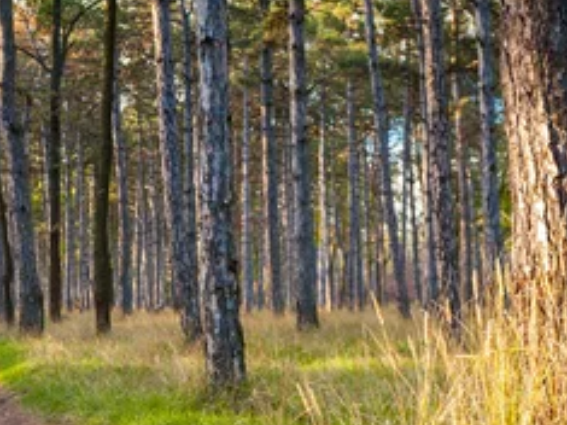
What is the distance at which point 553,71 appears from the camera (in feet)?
14.3

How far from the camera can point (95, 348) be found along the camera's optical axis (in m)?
15.0

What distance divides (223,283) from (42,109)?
1070 inches

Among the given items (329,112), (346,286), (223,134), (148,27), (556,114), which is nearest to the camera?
(556,114)

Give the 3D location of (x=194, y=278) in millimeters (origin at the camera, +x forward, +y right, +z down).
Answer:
(16159, -1694, 1260)

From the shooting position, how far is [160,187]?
130 feet

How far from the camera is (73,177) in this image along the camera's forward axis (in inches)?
1716

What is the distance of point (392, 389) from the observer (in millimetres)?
7151

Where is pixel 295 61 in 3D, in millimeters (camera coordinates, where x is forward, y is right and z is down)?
(17693, 226, -3038)

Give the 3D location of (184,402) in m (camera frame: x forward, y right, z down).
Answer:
(8.88, -1.04, 1.98)

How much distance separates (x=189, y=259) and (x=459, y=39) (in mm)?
13268

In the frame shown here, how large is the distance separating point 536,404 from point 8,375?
12.5m

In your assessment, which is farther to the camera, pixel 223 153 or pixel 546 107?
pixel 223 153

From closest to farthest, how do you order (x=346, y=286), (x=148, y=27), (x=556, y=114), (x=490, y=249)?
(x=556, y=114) → (x=490, y=249) → (x=148, y=27) → (x=346, y=286)

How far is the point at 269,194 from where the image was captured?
23.8 meters

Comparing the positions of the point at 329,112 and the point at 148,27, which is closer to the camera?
the point at 148,27

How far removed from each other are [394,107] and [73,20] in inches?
653

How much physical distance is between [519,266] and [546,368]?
582mm

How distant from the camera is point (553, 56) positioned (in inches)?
172

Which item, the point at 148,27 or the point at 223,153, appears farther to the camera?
the point at 148,27

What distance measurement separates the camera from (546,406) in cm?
400

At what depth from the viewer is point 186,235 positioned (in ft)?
54.7

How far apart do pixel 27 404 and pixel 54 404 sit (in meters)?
1.08
